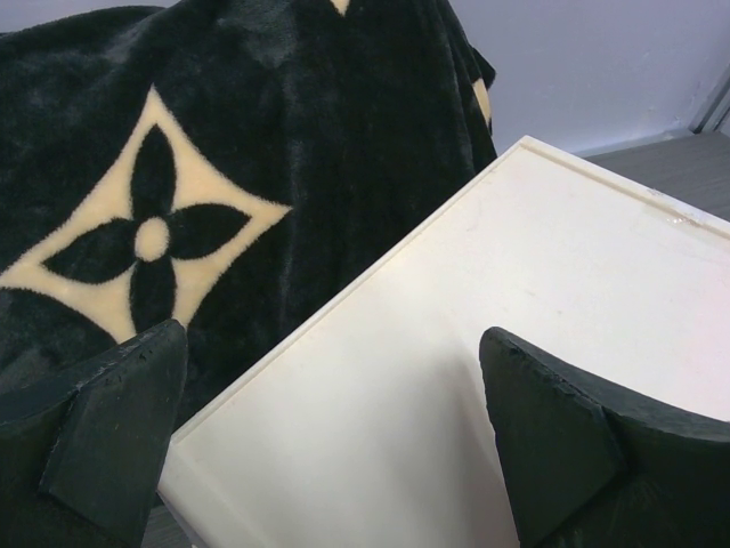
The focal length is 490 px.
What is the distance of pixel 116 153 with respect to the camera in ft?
0.86

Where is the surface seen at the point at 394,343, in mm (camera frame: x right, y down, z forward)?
(9, 23, 163)

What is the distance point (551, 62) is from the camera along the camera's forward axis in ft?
1.92

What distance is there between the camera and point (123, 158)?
263 mm

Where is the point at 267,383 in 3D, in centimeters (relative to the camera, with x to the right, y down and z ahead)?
(-3.0, 3.3, 14.9)

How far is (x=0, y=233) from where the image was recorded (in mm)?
240

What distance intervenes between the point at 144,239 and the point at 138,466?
179 mm

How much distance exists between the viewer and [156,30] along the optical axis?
29.9cm

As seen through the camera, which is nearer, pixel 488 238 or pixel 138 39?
pixel 488 238

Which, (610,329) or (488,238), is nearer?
(610,329)

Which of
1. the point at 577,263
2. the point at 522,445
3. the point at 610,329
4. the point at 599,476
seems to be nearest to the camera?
the point at 599,476

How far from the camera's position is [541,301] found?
18.0 cm

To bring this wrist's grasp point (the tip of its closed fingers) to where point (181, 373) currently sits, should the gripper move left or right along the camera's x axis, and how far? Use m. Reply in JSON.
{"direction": "left", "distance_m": 0.043}

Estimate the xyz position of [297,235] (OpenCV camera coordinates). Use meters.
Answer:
(-0.040, -0.022, 0.290)

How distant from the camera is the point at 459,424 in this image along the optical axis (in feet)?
0.48

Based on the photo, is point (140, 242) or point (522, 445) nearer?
point (522, 445)

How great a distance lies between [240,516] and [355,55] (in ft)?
0.91

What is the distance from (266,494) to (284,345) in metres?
0.05

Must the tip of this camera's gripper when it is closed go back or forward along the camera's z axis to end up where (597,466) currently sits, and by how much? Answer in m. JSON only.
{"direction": "back", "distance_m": 0.065}

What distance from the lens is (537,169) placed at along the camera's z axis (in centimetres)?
23.5

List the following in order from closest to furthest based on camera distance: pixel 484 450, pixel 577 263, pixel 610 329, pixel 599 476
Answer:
pixel 599 476 < pixel 484 450 < pixel 610 329 < pixel 577 263

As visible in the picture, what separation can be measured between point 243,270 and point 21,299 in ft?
0.38

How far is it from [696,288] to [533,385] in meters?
0.12

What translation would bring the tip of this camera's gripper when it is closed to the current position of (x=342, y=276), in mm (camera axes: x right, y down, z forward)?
(-3, -17, 155)

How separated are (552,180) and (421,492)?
15.7cm

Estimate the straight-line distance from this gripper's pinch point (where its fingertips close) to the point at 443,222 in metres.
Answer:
0.08

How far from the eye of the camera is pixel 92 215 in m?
0.26
